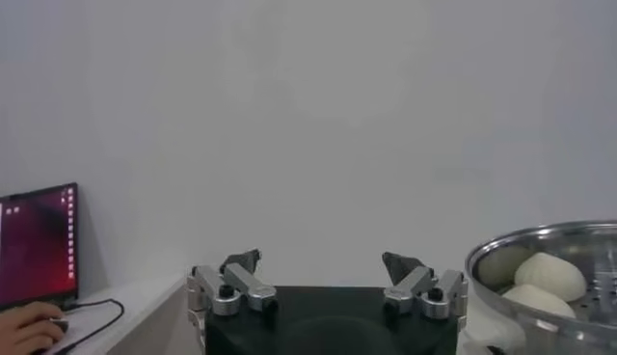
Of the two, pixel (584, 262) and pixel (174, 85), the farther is pixel (174, 85).
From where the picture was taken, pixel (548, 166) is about 627 mm away.
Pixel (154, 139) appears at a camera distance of 704 mm.
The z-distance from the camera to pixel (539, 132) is 626 mm.
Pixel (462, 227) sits 654 mm from the camera.
